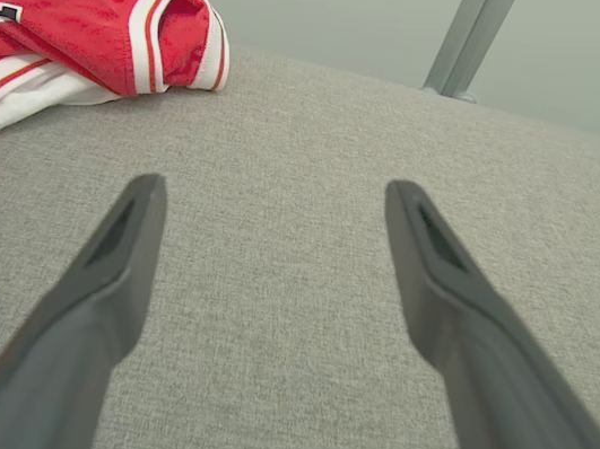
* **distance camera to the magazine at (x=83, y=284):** can't see any magazine
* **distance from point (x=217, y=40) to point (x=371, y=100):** 0.134 m
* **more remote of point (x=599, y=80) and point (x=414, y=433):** point (x=599, y=80)
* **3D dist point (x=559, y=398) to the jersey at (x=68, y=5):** 0.285 m
